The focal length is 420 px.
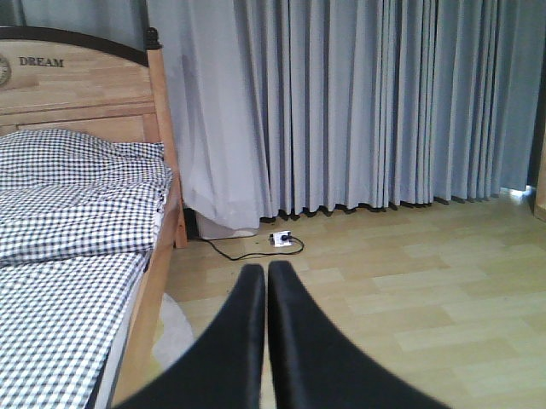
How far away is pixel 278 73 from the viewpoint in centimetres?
228.4

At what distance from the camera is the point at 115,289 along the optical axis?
1043 millimetres

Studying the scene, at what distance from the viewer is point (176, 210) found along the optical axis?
198.6cm

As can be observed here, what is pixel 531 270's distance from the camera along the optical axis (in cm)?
188.0

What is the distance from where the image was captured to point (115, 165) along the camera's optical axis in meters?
1.875

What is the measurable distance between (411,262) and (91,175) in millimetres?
1498

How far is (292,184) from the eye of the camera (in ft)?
8.190

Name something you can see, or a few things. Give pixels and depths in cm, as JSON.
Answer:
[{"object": "grey curtains", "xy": [358, 102], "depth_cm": 238.6}, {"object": "bed", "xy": [77, 256], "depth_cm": 119.6}]

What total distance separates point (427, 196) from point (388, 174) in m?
0.293

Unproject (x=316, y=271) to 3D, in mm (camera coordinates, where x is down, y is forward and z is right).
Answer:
(397, 1973, 243)

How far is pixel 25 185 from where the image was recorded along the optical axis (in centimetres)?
171.0

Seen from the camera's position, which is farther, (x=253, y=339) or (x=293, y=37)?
(x=293, y=37)

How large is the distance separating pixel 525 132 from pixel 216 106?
184.9 centimetres

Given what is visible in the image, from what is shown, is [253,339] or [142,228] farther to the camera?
[142,228]

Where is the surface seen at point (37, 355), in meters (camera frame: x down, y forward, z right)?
(0.327, 0.822, -0.436)

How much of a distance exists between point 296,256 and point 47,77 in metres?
1.436

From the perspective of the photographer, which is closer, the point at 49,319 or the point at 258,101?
the point at 49,319

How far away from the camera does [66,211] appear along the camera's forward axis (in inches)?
50.49
